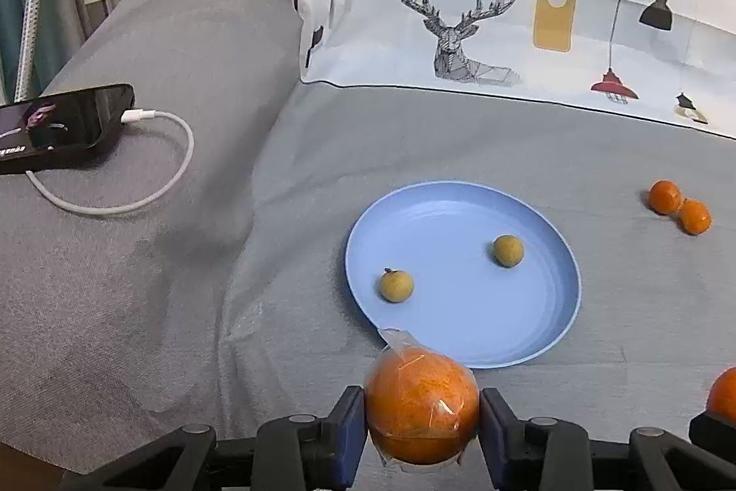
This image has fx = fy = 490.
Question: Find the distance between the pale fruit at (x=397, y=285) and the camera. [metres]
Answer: Somewhere near 0.383 metres.

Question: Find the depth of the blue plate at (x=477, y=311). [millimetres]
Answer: The camera is 397 millimetres from the blue plate at (x=477, y=311).

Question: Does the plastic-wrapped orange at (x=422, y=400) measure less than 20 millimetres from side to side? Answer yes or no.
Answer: No.

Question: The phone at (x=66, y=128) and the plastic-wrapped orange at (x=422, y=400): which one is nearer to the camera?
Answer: The plastic-wrapped orange is nearer.

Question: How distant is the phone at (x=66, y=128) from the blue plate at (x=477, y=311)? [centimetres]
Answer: Somewhere around 33.7 centimetres.

